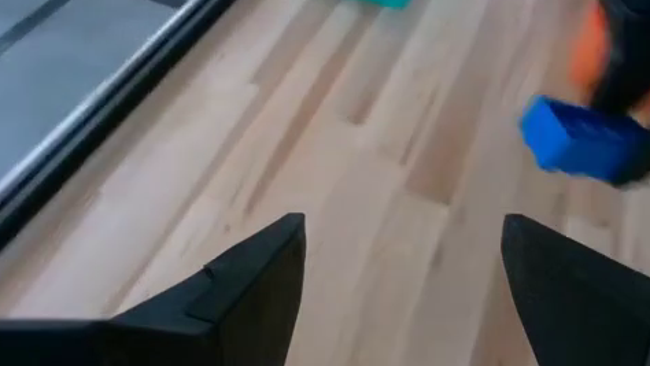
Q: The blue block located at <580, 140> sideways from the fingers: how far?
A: Roughly 3.0 in to the right.
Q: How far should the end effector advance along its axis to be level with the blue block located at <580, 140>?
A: Roughly 3.1 in ahead of the tips.
